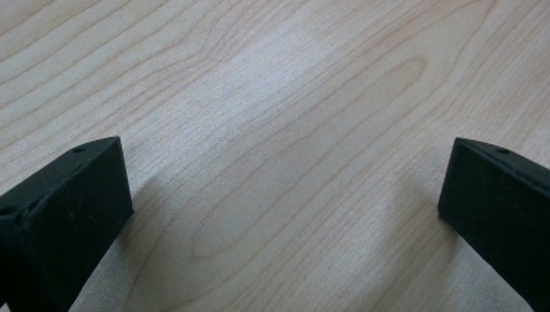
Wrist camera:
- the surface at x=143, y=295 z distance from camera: 3.3 inches
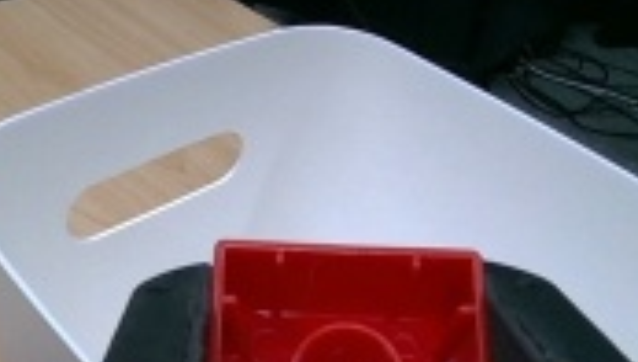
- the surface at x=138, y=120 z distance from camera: 11.2 inches
